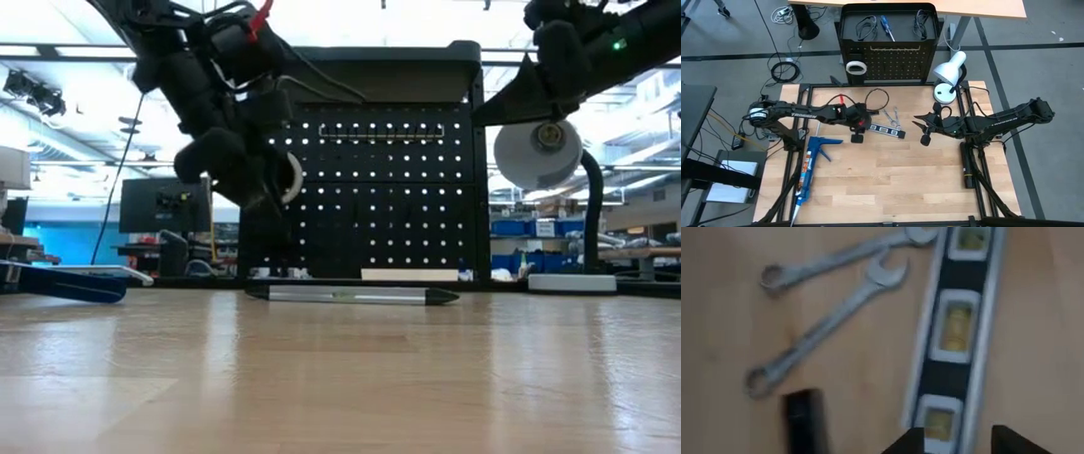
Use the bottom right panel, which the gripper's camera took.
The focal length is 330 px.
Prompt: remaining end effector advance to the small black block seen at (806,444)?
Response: 3.2 inches

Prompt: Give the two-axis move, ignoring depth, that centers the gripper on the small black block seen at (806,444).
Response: left: 3.3 inches; down: 1.9 inches

